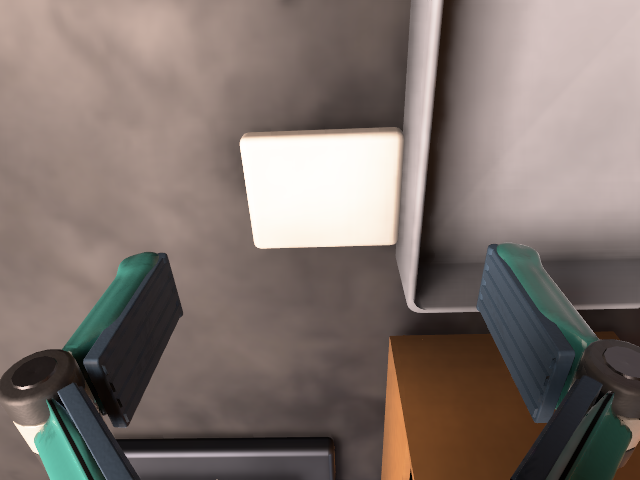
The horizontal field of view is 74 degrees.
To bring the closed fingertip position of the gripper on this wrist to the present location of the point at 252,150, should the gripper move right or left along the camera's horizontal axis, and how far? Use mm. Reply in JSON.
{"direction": "left", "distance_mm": 27}

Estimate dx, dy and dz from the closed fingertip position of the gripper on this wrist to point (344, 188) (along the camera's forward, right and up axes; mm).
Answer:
(26, 7, 32)

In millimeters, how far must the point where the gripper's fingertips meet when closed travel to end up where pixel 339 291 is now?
66

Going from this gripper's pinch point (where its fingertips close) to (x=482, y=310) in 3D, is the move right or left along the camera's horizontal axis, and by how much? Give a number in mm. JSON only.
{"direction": "right", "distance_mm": 48}

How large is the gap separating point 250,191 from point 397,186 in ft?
0.18

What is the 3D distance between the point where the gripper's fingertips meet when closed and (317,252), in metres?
0.05

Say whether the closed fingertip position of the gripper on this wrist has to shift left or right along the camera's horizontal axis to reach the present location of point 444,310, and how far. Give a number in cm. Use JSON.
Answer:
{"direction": "right", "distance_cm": 4.5}

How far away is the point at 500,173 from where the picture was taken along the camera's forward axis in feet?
0.54

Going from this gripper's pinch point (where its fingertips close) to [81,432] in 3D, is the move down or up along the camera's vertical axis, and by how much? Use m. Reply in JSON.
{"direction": "down", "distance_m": 0.023}

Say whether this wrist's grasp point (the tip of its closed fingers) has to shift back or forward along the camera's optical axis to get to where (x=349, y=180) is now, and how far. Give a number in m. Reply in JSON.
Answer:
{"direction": "forward", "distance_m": 0.024}

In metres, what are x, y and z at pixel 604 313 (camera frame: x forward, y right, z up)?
(0.205, 0.137, -0.035)

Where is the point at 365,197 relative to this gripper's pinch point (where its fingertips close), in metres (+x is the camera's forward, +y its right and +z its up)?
(0.028, 0.015, 0.029)

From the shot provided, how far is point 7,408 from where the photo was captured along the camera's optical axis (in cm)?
8.6

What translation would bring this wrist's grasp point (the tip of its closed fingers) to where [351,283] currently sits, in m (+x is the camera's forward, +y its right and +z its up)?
(0.062, 0.012, -0.008)

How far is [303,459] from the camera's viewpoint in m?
0.25

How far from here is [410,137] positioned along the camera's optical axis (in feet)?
0.47

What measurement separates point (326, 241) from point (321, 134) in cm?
4.4

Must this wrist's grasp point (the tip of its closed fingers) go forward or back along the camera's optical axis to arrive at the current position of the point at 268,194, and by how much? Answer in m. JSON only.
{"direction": "forward", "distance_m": 0.028}

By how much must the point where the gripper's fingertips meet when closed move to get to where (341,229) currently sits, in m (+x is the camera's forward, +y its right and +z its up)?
(0.035, 0.006, 0.016)
